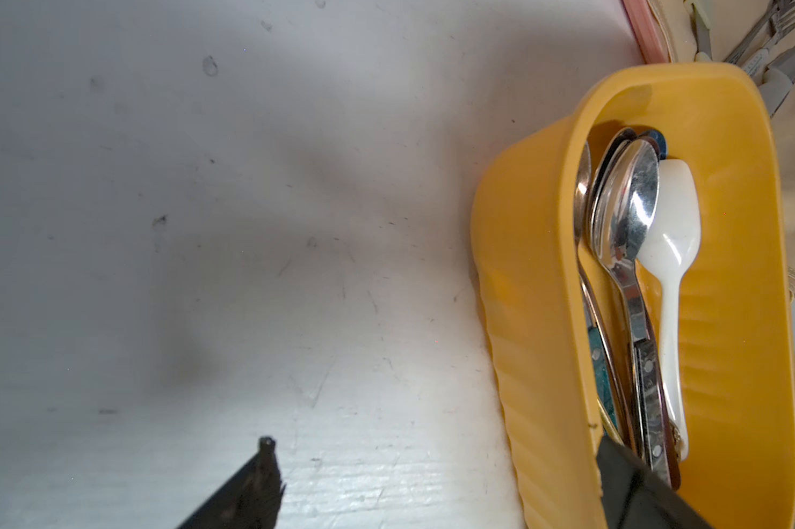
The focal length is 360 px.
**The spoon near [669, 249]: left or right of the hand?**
Right

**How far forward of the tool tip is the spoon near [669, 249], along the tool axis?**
12.3 cm

